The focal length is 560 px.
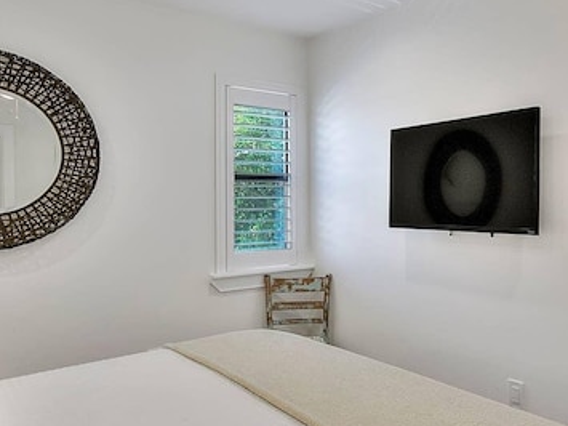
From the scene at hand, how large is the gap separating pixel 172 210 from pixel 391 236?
49.2 inches

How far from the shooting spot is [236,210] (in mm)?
3567

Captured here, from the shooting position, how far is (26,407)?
1.96 metres

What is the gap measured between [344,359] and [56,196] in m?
1.67

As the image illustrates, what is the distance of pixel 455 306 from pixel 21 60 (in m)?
2.41

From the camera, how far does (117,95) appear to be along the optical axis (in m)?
3.15

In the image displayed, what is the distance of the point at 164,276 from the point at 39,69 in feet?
4.01

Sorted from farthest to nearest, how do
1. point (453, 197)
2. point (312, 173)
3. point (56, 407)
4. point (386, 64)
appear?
point (312, 173)
point (386, 64)
point (453, 197)
point (56, 407)

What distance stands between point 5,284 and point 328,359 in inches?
64.0

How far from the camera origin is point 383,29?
3154mm

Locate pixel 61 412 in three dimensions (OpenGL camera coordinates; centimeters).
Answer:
(-68, -62, -190)

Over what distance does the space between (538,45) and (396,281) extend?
1454mm

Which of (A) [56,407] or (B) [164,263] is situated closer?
(A) [56,407]

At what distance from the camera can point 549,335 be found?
2280 mm

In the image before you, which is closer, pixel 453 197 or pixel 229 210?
pixel 453 197

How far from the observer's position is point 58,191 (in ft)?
9.75

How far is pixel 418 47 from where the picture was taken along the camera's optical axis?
2919 millimetres

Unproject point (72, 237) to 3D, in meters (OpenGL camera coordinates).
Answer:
(-1.04, -0.12, -3.04)

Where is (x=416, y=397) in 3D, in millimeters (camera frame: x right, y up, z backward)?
(432, -599, -1788)

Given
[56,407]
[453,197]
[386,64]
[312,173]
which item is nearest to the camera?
[56,407]

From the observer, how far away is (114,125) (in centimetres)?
314

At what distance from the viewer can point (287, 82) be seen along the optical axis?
146 inches

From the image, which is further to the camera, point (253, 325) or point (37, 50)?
point (253, 325)
